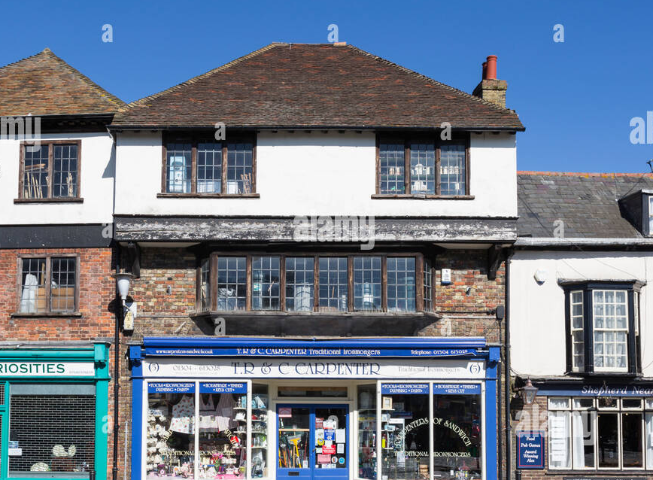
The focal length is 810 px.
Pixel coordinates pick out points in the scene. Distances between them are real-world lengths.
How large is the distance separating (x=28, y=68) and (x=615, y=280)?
15.5 metres

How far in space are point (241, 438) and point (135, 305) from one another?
3.80m

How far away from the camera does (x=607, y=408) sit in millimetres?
18129

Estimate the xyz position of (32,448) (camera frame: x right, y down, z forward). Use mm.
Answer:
(-6458, 4574, 17694)

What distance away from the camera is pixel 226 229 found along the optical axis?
17.8 meters

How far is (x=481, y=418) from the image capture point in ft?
58.3

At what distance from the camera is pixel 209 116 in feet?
59.6

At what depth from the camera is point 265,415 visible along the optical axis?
18337mm

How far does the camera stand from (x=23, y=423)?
17744mm

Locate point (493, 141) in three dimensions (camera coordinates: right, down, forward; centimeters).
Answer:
(374, -222, 1820)

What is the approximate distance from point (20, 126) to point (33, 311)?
4.23m

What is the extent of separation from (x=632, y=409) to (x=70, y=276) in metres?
13.1

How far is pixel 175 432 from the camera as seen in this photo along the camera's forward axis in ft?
58.7

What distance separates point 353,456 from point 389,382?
1.98m

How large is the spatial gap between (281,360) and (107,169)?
19.2 ft

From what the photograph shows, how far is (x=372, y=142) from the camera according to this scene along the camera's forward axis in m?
18.1

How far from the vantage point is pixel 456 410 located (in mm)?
17881

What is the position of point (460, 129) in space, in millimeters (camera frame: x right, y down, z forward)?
(2982, -2444, 17994)
